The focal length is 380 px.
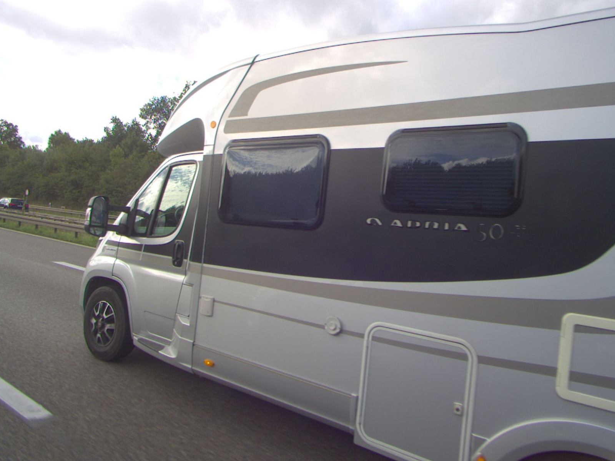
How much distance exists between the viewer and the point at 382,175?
229cm

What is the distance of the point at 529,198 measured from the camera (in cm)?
193

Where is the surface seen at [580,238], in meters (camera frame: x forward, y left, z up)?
(1.75, -1.28, -0.04)

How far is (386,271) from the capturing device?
2.25 m

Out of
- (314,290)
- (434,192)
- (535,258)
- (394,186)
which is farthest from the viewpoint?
(314,290)

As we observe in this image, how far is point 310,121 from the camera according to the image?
2.60 m

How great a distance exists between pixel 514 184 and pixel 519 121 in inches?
12.1

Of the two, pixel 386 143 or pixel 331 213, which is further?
pixel 331 213

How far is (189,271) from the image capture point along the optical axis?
128 inches

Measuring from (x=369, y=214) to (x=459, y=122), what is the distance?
69 centimetres

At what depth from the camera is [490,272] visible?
6.15ft

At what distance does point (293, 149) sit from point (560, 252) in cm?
168

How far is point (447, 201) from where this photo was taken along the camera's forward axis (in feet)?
6.63

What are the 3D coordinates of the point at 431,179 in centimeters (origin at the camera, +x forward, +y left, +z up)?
(215, -70, 28)

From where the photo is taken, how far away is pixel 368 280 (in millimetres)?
2168

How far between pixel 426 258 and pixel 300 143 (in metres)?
1.12

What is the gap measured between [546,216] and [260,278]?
71.9 inches

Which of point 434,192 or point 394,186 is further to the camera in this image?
point 394,186

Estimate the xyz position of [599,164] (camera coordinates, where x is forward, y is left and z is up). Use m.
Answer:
(1.79, -1.39, 0.30)

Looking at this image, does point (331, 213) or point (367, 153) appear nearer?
point (367, 153)

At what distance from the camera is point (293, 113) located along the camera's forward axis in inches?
102

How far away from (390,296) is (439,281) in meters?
0.30

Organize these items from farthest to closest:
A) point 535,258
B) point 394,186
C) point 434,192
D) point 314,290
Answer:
point 314,290 > point 394,186 > point 434,192 > point 535,258
